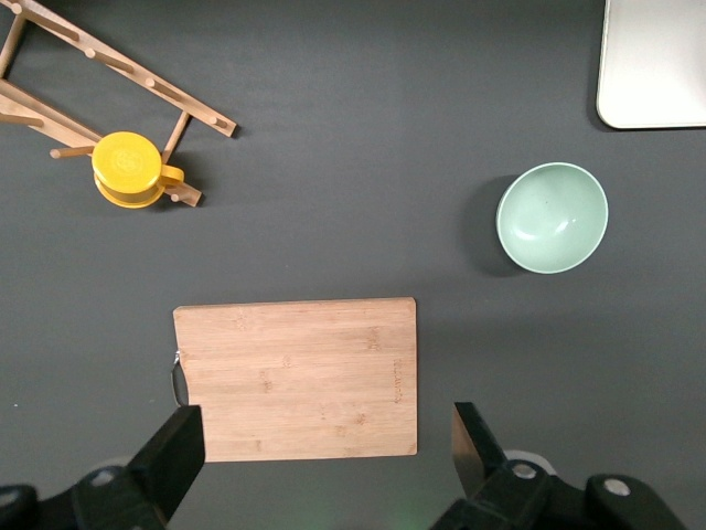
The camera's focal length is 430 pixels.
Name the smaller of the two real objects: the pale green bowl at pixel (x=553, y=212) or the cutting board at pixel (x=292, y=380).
the pale green bowl
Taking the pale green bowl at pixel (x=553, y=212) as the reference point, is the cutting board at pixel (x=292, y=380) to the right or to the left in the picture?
left
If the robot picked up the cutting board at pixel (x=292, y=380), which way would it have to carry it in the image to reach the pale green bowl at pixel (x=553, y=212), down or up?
up
